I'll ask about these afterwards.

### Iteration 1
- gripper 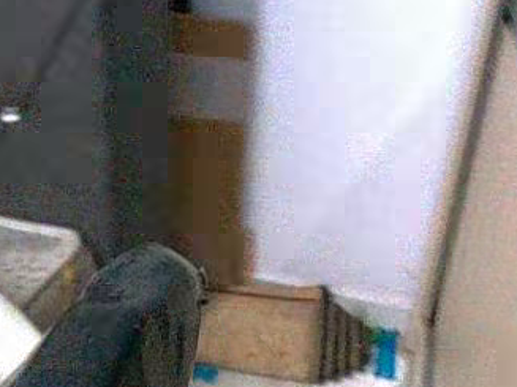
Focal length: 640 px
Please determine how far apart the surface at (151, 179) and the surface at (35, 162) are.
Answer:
15.7 centimeters
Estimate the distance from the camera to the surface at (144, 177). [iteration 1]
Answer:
97.3 centimeters
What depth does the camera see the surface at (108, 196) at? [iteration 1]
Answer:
91.4 centimeters

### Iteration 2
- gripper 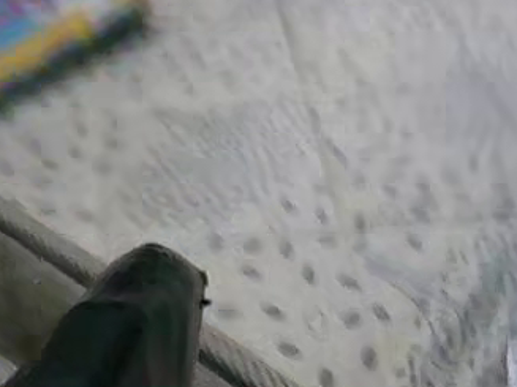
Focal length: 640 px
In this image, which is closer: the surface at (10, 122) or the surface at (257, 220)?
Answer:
the surface at (257, 220)
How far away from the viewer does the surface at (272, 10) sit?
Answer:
40.4 centimeters
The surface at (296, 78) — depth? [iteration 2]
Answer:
34.9 centimeters
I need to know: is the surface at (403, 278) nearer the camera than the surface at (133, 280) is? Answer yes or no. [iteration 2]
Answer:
no

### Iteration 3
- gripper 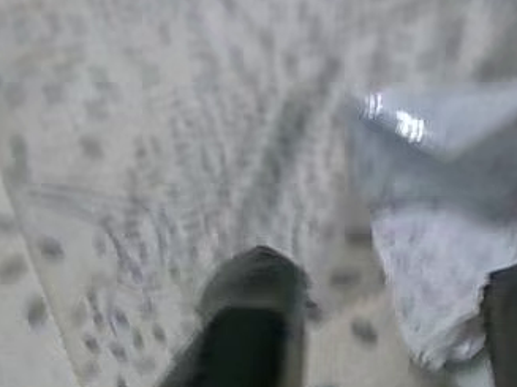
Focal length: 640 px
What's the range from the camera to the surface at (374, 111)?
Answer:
15.9 centimeters
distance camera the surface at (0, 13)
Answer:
24.8 centimeters

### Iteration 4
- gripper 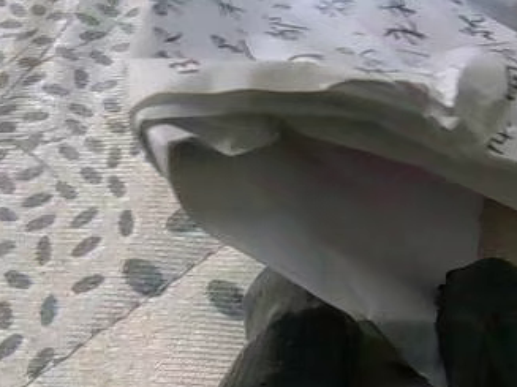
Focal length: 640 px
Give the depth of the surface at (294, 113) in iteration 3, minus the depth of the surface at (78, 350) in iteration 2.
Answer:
12.1 centimeters

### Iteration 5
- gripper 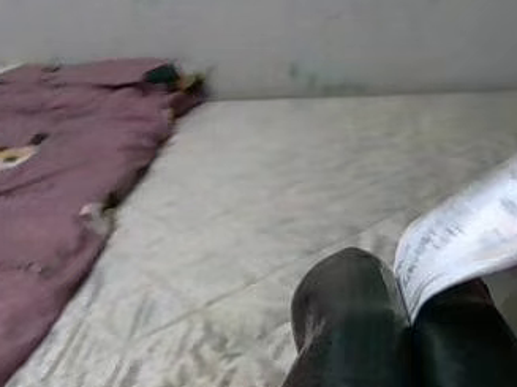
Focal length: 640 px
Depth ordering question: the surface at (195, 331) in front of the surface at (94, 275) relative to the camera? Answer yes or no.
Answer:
yes

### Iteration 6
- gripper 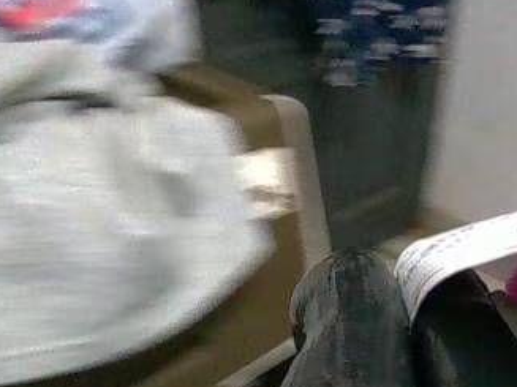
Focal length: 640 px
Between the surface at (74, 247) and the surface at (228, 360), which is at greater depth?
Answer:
the surface at (228, 360)
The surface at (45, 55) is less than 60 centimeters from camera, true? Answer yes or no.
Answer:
yes
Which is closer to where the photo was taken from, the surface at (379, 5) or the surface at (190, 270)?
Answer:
the surface at (190, 270)
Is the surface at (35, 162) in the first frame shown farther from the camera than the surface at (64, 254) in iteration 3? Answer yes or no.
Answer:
yes
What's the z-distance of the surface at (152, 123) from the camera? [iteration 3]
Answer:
19.5 centimeters
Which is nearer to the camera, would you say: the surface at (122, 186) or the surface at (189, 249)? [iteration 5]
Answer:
the surface at (189, 249)
